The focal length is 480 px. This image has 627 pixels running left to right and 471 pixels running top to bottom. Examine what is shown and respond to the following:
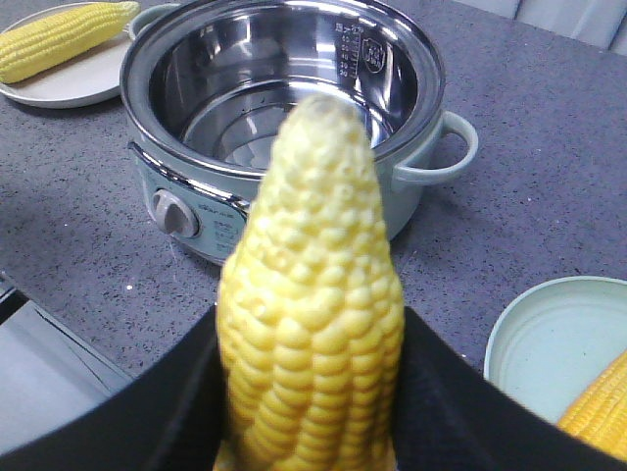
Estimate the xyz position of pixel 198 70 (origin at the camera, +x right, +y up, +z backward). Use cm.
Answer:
(-9.9, 13.0, -42.5)

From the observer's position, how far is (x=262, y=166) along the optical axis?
44.5cm

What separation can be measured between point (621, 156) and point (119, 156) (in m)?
0.494

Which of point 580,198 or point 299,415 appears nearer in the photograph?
point 299,415

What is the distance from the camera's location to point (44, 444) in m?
0.063

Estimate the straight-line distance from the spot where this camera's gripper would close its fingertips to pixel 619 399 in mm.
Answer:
261

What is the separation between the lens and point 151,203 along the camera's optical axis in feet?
1.139

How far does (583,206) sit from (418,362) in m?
0.417

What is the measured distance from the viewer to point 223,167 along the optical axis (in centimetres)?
29.4

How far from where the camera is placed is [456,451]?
0.069 m

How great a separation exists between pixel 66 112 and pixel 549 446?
0.557 meters

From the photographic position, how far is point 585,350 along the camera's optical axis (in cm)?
35.0

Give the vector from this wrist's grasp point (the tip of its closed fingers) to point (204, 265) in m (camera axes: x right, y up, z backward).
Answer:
(-0.088, -0.008, -0.276)

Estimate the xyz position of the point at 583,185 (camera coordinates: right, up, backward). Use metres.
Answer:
(0.253, 0.031, -0.456)

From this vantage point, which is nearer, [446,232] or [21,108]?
[446,232]

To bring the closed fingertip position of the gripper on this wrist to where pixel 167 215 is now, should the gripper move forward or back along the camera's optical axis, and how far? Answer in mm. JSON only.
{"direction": "forward", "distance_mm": 205}

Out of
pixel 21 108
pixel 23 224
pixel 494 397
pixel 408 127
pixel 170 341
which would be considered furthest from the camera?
pixel 21 108

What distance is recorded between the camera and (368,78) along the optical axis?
1.405ft

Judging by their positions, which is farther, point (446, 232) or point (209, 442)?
point (446, 232)

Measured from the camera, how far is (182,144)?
1.006ft

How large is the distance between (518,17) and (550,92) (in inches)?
6.35

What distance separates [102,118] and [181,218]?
251 millimetres

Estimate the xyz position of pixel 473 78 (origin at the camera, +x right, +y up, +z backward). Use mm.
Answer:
(188, 165, -569)

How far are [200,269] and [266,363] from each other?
12.49 inches

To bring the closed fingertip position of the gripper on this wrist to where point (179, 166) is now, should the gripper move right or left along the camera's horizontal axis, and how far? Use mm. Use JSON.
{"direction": "left", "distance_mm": 83}

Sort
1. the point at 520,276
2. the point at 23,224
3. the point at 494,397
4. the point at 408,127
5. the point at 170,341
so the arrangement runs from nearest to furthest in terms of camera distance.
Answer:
the point at 494,397, the point at 408,127, the point at 170,341, the point at 520,276, the point at 23,224

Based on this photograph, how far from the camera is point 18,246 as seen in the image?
0.409 m
